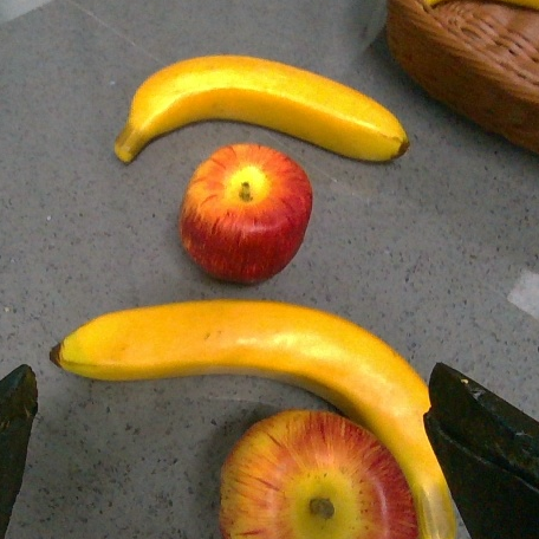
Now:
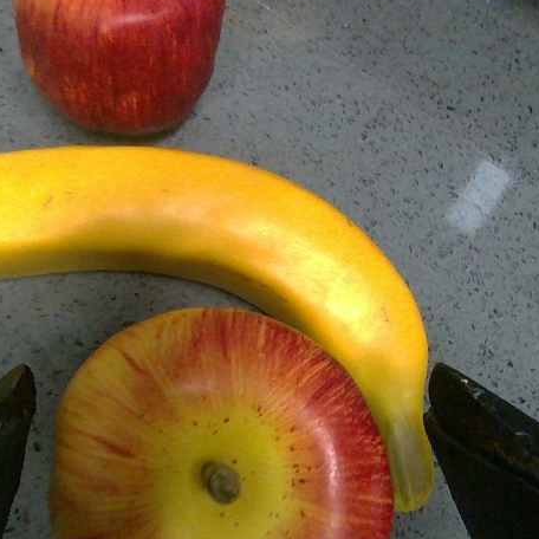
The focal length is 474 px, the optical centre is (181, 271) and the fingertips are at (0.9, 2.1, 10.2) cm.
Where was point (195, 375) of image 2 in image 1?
[308, 449]
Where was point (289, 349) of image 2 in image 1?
[358, 438]
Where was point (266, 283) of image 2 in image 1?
[340, 391]
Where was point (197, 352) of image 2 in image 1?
[309, 437]
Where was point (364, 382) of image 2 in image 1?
[404, 459]
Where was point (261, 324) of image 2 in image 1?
[342, 423]
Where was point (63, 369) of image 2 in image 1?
[204, 439]
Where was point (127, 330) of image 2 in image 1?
[265, 421]
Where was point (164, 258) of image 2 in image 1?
[274, 371]
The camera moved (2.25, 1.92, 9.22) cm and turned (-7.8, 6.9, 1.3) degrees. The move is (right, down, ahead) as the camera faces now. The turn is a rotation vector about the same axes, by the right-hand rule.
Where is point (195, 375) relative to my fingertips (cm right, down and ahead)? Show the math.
Same point in image 1: (308, 449)
Lens distortion: small
With the camera's turn undone = (308, 449) rotated by (7.8, -6.9, -1.3) degrees = (248, 373)
Shift in x = 248 - 195 = 53 px
Pixels from centre = 248 - 181 = 67 px
Depth = (focal length * move right - pixels from centre * move ahead) / shift = (474 * 2.25 - 67 * 9.22) / 53 = (1066.5 - 617.74) / 53 = 448.76 / 53 = 8.5 cm
Right of the camera = (x - centre x) * depth / focal length = (195 - 181) * 8.5 / 474 = 0.3 cm
Down from the camera = (y - centre y) * depth / focal length = (375 - 271) * 8.5 / 474 = 1.9 cm
From the fingertips = (right, down, depth) - fingertips = (0.3, 1.9, 8.5) - (0.9, 2.1, 10.2) = (-0.6, -0.2, -1.7) cm
Between the fingers? maybe
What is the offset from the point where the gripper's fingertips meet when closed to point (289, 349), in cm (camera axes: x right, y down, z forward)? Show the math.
Same point in image 1: (358, 438)
Lens distortion: small, but the shift is too small to rely on once the turn is undone
Depth ~ 8.6 cm
Right of the camera = (x - centre x) * depth / focal length = (289 - 181) * 8.6 / 474 = 2.0 cm
Down from the camera = (y - centre y) * depth / focal length = (349 - 271) * 8.6 / 474 = 1.4 cm
From the fingertips = (right, down, depth) - fingertips = (2.0, 1.4, 8.6) - (0.9, 2.1, 10.2) = (1.1, -0.7, -1.6) cm
Between the fingers? maybe
